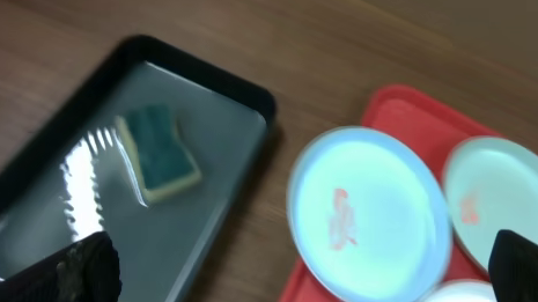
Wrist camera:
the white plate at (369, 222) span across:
18.4 centimeters
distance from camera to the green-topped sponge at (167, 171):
35.2 centimeters
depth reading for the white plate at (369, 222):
39.1 centimeters
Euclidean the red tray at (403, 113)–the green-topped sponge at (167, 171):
29.6 centimeters
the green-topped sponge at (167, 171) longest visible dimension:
9.2 centimeters
